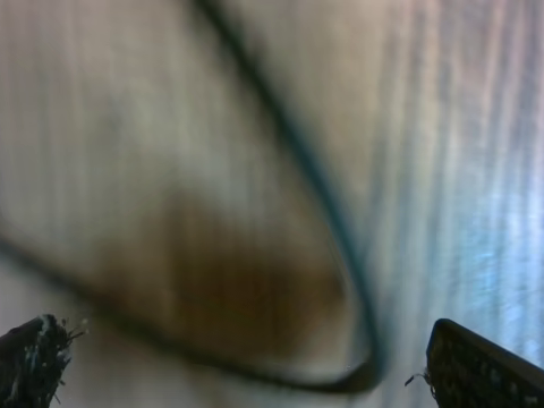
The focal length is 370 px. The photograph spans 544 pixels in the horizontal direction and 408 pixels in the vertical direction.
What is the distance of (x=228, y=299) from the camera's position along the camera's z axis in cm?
12.7

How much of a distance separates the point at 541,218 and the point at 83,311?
162mm

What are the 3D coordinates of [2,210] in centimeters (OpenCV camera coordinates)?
(-9.3, 0.2, 12.1)

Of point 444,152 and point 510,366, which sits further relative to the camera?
point 444,152

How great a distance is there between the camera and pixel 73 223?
0.403 ft

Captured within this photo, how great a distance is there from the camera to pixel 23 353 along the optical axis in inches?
2.89

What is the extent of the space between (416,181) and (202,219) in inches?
2.92

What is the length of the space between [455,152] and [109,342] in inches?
5.38

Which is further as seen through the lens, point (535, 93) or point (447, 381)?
point (535, 93)

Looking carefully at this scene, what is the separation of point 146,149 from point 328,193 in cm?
6.3

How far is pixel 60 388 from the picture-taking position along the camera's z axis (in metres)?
0.126

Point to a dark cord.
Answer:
(346, 260)

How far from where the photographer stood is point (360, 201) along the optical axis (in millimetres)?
127

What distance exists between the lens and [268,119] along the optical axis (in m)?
0.124

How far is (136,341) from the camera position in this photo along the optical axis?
0.416ft

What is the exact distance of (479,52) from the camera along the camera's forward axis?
0.413 ft

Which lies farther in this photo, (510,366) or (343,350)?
(343,350)

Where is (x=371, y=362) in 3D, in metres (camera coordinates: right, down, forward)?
(0.035, 0.056, 0.131)
